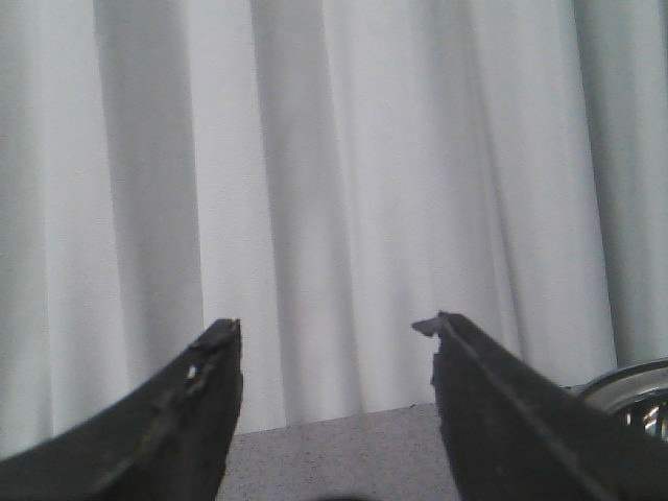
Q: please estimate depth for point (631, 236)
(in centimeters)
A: 65.1 cm, roughly.
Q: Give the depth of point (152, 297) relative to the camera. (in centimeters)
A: Its depth is about 60.6 cm.
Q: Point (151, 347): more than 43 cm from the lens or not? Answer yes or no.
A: Yes.
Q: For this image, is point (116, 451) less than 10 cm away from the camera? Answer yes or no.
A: Yes.
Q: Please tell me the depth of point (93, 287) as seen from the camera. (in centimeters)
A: About 59.0 cm from the camera.
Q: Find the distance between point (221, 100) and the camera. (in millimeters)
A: 592 mm, roughly.
